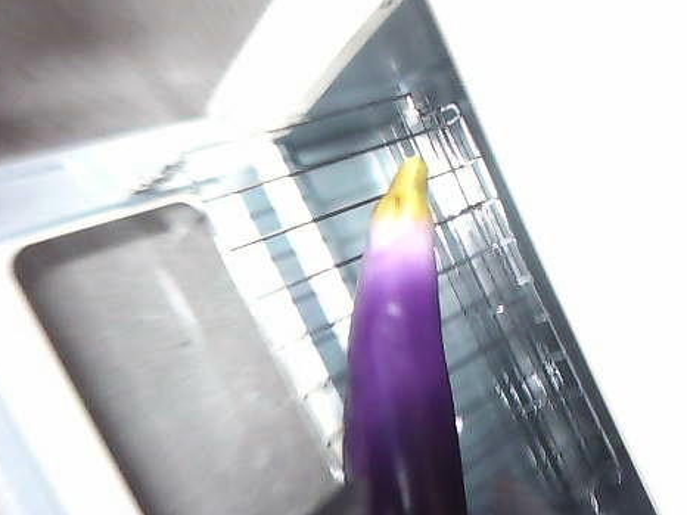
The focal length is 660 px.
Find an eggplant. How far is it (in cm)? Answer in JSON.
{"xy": [400, 443], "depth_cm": 24.2}
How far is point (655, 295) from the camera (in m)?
0.216
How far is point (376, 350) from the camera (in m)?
0.252
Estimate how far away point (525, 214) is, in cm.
22.7
